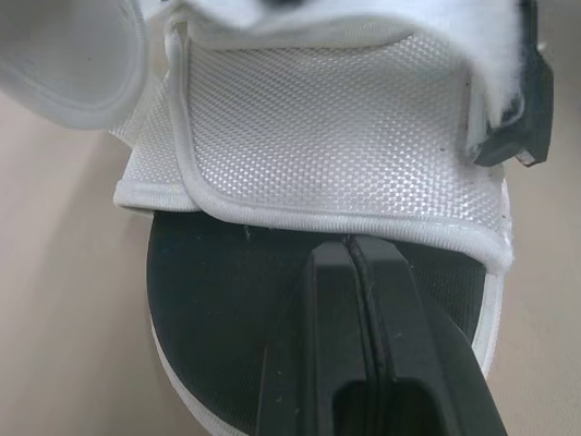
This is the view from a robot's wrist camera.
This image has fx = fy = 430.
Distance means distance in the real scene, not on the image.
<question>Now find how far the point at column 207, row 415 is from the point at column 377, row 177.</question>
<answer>6.7 cm</answer>
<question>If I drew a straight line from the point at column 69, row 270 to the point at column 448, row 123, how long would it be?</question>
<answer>13.9 cm</answer>
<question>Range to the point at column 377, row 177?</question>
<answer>9.4 cm</answer>
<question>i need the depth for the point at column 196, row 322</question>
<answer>10.5 cm</answer>
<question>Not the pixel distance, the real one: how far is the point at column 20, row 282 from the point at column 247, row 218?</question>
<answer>11.2 cm</answer>
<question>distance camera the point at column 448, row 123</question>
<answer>9.3 cm</answer>
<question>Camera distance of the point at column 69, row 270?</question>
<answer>15.9 cm</answer>
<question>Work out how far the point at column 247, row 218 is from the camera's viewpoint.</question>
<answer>10.1 cm</answer>
